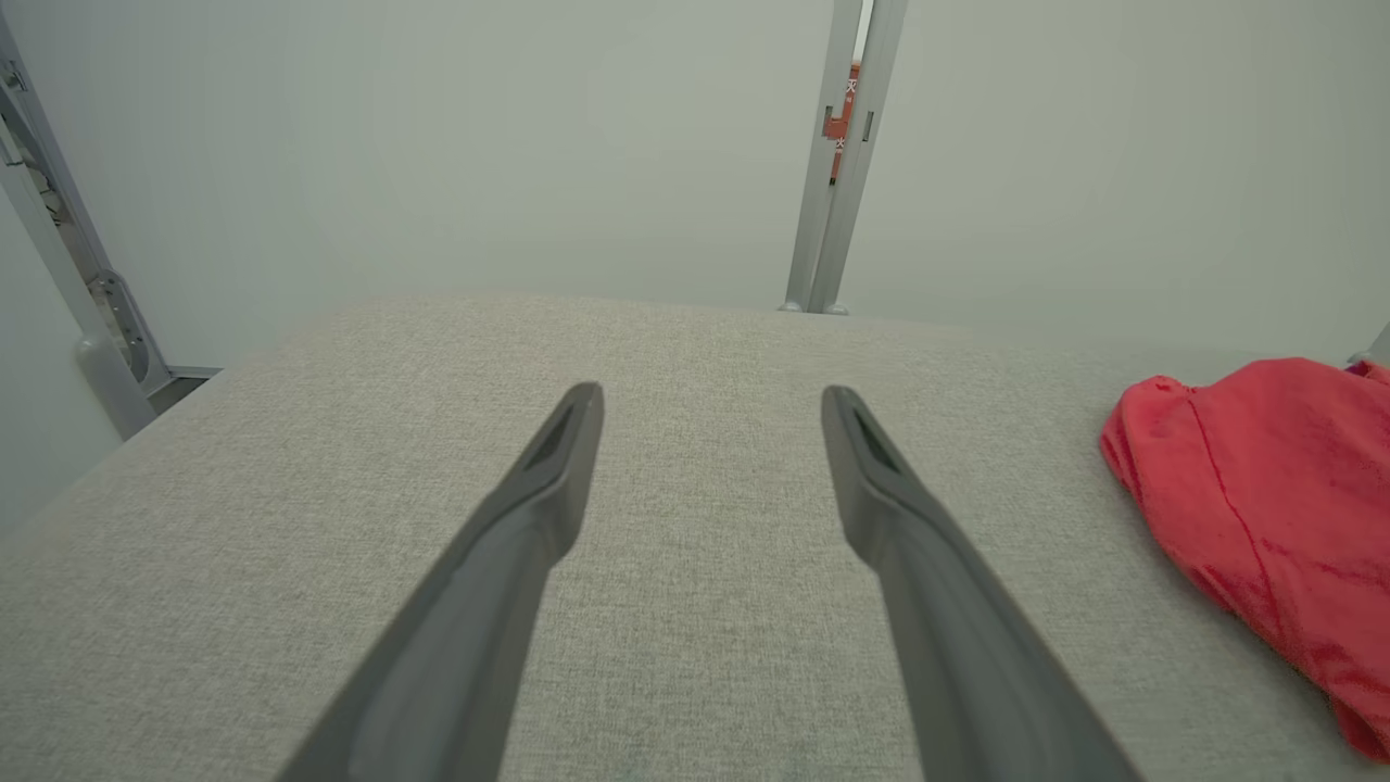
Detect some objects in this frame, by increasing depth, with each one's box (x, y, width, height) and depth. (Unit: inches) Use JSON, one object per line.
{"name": "metal frame post", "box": [808, 0, 100, 314], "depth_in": 25.7}
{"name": "metal frame post", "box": [780, 0, 82, 312], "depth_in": 27.4}

